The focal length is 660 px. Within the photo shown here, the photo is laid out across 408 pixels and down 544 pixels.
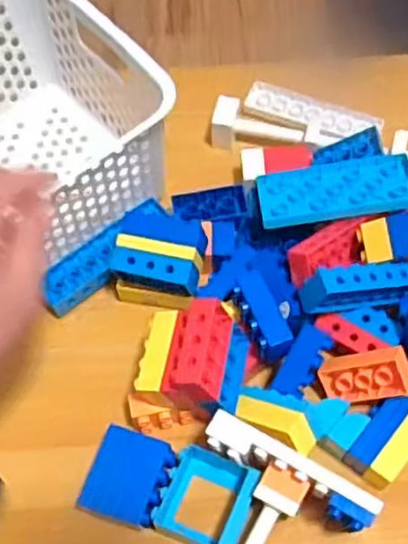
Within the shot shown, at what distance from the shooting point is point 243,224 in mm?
589

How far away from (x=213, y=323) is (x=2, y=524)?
0.225 meters

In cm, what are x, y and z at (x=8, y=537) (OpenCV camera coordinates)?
(-14.8, 20.0, 47.5)

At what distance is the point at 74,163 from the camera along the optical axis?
64.6 centimetres

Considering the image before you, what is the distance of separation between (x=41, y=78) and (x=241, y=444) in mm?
422

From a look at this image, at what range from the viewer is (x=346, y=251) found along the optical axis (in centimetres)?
53.2

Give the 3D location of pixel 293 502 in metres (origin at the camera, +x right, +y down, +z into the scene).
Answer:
(0.062, 0.160, 0.434)

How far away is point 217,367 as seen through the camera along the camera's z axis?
1.508 feet

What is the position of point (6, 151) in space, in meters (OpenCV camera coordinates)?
(-0.182, -0.105, 0.656)

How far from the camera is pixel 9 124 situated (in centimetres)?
67.0

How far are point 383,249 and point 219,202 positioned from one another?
0.512 feet

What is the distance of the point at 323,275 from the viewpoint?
482 millimetres

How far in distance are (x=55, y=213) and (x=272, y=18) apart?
46.86 inches

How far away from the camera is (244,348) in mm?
500

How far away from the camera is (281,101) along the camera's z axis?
0.673 meters

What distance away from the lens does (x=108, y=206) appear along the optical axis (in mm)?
570

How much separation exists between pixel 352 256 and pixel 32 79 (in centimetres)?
35.5
